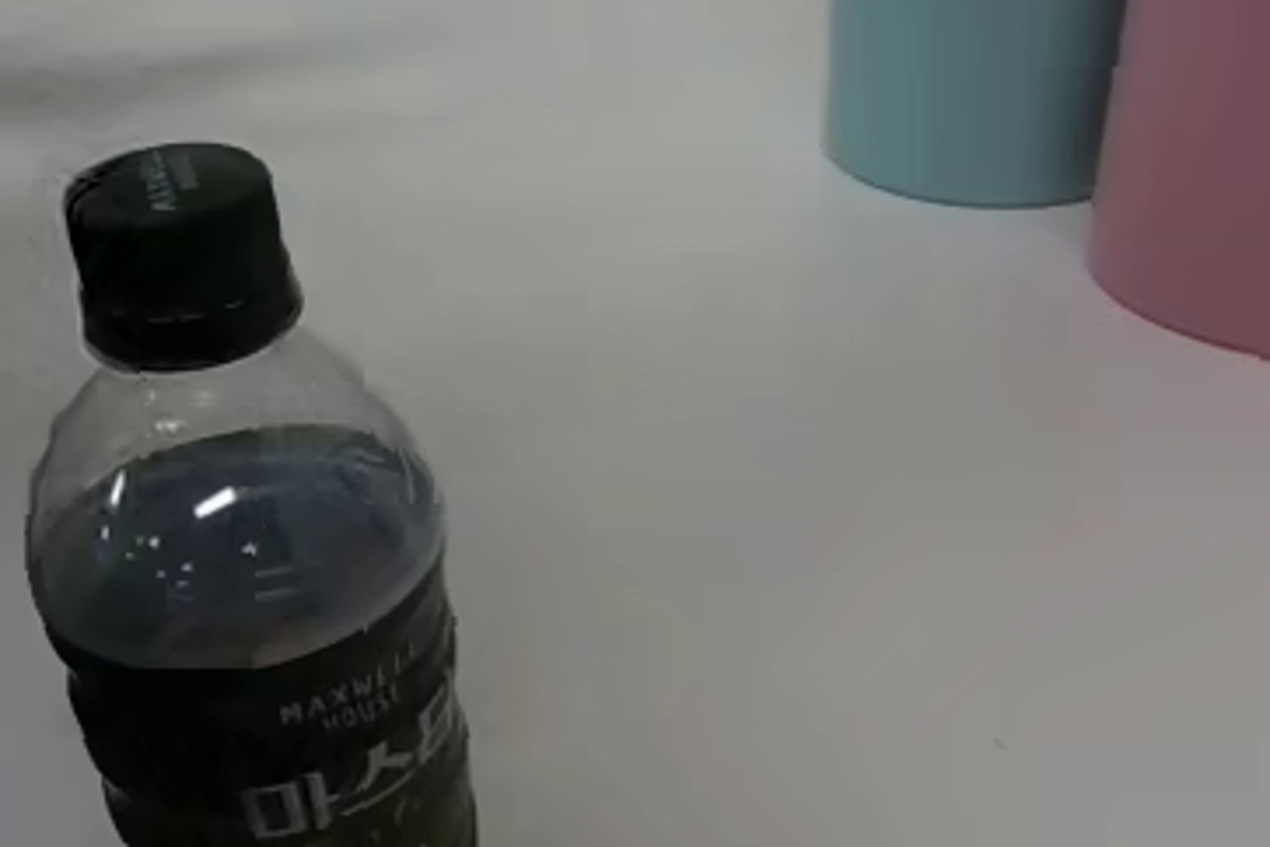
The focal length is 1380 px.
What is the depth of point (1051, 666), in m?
0.37
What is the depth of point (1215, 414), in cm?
46.6
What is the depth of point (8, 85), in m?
0.81
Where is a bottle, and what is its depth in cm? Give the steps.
Location: (271, 691)
Opposite edges: (67, 677), (442, 552)
Size in the image = sqrt((442 - 67)^2 + (677 - 552)^2) = 395 px
True size ≈ 6.4 cm
Depth = focal length * true size / size in the image = 1380 * 6.4 / 395 = 22.4 cm
